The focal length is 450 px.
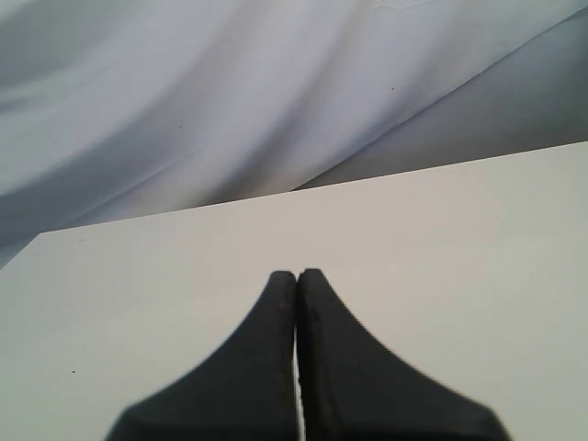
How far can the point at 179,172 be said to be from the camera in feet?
3.210

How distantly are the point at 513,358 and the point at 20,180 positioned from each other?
968 millimetres

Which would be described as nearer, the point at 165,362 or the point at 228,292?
the point at 165,362

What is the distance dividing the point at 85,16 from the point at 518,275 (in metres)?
0.862

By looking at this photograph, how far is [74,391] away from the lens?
0.423 m

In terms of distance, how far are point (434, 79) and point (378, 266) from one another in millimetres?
558

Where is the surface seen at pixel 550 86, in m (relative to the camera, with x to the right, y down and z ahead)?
(0.519, -0.228, 0.920)

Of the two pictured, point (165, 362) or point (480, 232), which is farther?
point (480, 232)

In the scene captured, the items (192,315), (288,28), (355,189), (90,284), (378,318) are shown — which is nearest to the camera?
(378,318)

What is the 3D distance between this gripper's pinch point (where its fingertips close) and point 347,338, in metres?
0.040

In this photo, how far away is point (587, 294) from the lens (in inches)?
15.48

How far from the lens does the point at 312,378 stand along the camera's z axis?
7.8 cm

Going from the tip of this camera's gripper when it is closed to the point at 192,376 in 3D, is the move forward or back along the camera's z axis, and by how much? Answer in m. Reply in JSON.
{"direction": "back", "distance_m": 0.051}

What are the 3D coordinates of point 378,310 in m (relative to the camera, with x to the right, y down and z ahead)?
(0.082, 0.105, 0.430)

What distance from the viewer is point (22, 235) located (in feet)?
3.379

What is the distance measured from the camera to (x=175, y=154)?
3.168 ft

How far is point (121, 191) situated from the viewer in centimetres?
101.1

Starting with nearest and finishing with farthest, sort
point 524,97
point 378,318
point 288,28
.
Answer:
point 378,318
point 288,28
point 524,97

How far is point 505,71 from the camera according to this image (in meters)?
0.911

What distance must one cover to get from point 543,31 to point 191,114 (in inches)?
27.71

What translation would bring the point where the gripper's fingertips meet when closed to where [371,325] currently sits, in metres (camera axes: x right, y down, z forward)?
(0.071, 0.083, 0.295)

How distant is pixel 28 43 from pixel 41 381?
2.284 feet

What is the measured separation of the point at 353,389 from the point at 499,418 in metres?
0.306

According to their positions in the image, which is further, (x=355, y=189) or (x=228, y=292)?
(x=355, y=189)

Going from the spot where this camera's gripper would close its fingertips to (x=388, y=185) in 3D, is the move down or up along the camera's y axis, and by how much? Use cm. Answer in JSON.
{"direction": "up", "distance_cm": 5.4}

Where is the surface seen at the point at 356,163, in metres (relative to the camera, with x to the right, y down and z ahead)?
(0.139, -0.081, 0.989)

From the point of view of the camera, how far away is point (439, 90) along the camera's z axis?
3.032 ft
